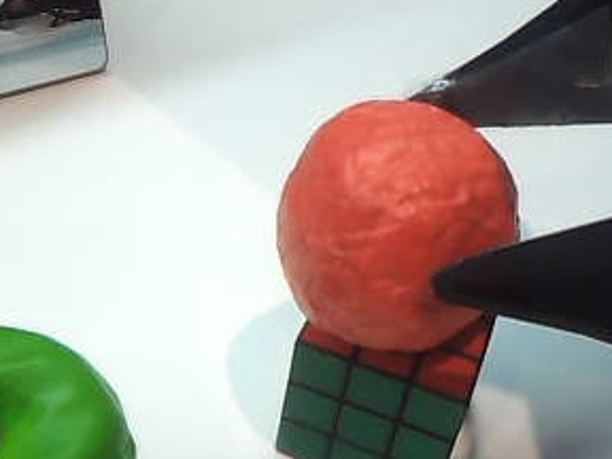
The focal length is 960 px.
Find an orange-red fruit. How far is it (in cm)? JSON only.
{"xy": [400, 192], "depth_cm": 25.9}
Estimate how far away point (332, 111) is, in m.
0.499
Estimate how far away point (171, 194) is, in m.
0.429
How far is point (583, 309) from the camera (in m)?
0.247
